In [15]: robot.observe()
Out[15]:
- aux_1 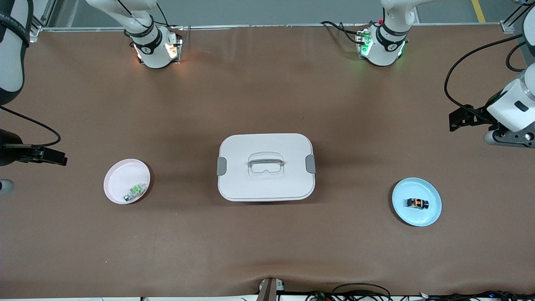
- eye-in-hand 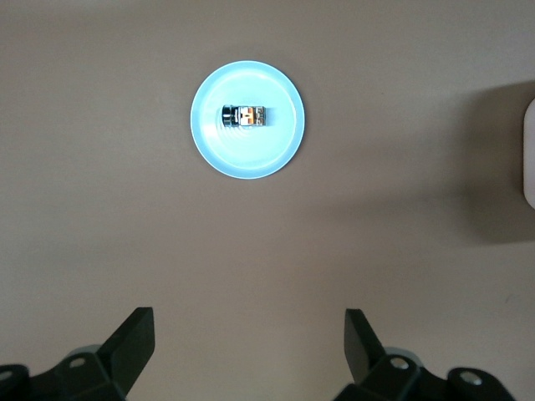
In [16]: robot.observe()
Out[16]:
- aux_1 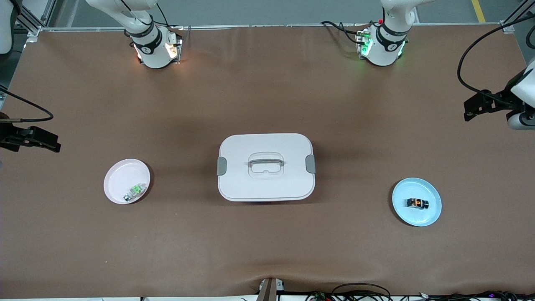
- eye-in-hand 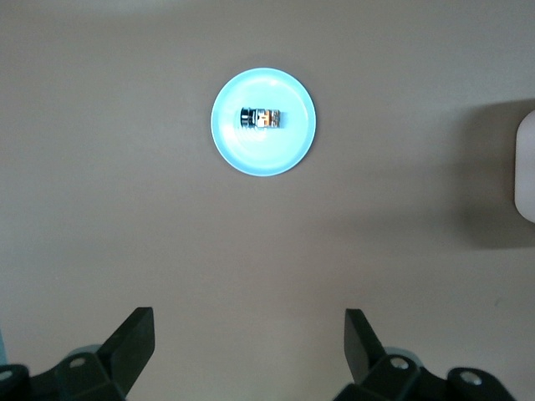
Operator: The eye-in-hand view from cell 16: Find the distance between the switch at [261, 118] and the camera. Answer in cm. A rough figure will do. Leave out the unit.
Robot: 55
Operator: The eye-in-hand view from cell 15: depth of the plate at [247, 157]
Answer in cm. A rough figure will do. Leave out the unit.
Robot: 55
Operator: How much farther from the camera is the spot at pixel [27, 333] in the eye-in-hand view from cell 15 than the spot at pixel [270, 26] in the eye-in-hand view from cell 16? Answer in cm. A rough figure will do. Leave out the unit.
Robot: 10
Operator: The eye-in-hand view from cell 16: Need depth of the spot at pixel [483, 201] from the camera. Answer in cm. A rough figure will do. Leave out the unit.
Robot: 58
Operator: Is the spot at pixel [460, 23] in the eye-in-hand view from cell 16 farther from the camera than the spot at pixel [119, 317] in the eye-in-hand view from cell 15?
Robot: No
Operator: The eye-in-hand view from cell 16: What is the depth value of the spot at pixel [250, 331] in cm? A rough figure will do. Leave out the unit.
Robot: 66
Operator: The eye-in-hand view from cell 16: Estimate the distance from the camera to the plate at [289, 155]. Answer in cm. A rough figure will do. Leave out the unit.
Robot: 59
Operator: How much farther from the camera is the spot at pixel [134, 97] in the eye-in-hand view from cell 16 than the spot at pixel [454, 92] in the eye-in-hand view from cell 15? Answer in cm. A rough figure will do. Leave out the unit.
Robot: 10
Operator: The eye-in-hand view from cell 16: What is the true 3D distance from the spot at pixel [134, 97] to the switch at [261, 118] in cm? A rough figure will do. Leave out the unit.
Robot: 25
